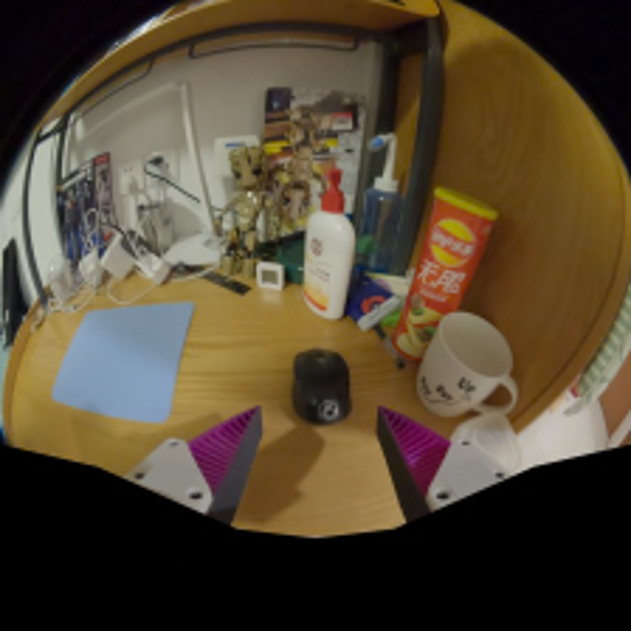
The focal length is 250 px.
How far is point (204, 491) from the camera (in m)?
0.065
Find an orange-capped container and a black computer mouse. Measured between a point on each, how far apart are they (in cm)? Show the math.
Orange-capped container: pixel (457, 229), depth ≈ 18.9 cm
Black computer mouse: pixel (319, 378), depth ≈ 23.7 cm
Offset in the image plane ≈ 18.9 cm
Depth offset = 23.7 - 18.9 = 4.8 cm
Distance = √(offset in the image plane² + depth offset²) = √(18.9² + 4.8²) = 19.5 cm
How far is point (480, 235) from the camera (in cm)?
18.4
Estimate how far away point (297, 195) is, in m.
0.455
